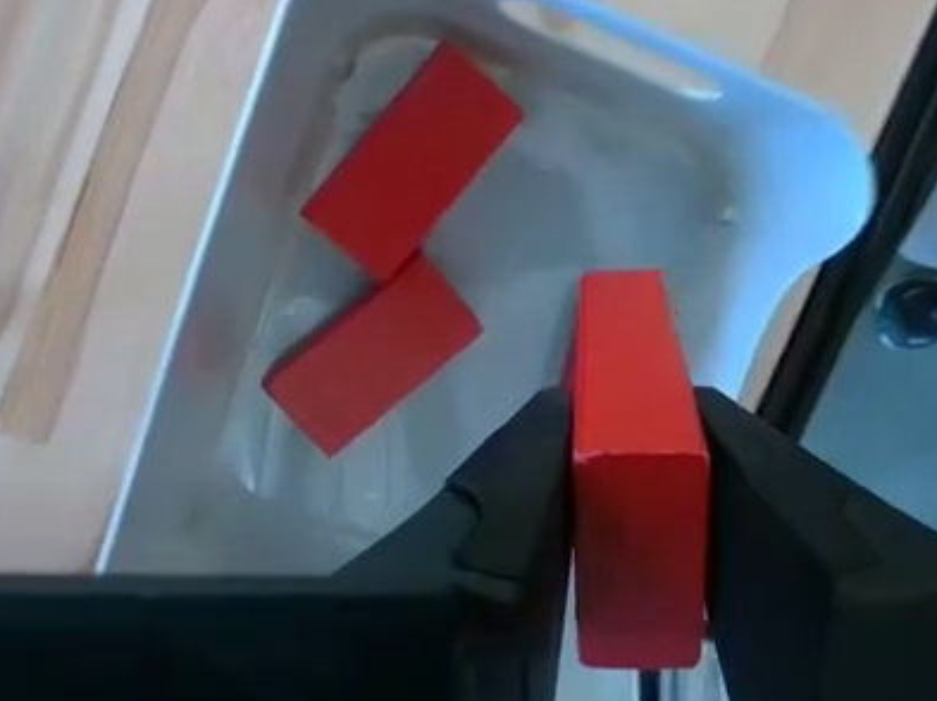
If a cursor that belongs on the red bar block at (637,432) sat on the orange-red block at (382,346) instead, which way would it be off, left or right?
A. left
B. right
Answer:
A.
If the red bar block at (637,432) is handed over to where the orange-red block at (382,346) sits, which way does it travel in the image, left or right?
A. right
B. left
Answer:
B.
